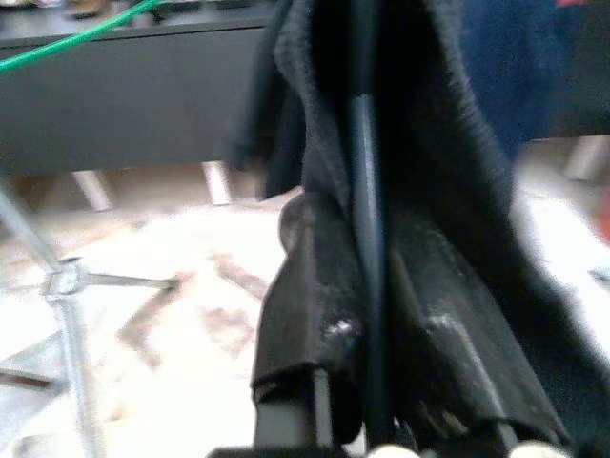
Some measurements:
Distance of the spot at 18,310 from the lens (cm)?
95.0 cm

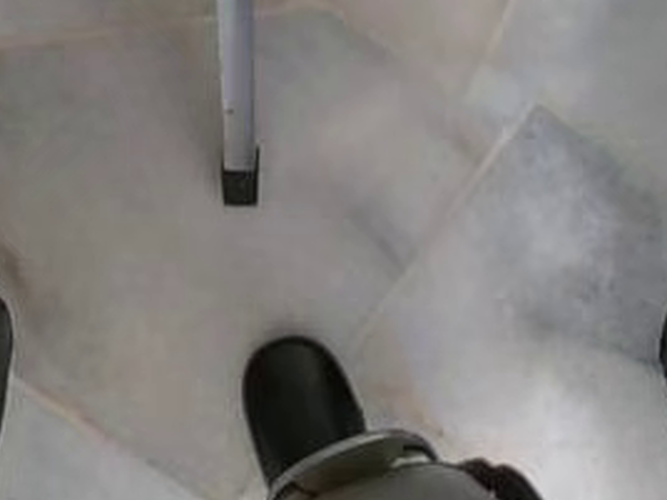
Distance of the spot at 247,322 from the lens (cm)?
61.1 cm

